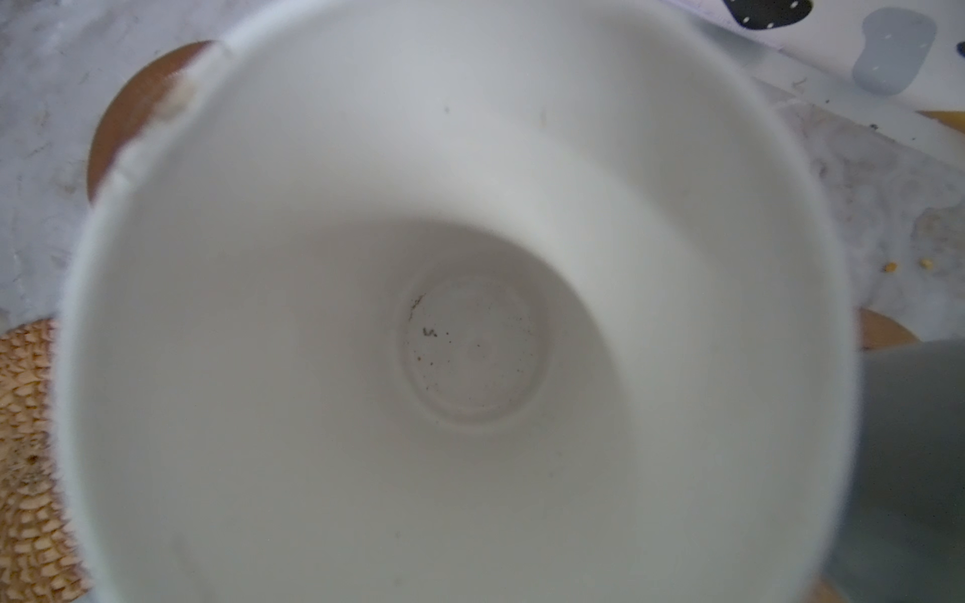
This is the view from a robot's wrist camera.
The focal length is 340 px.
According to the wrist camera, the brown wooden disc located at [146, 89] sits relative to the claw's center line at 9.8 cm up.
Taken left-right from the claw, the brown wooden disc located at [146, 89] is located 14.8 cm to the left.
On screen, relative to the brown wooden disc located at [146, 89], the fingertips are lower.
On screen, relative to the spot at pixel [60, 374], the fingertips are lower.
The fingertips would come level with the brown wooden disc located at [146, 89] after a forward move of 11.8 cm.
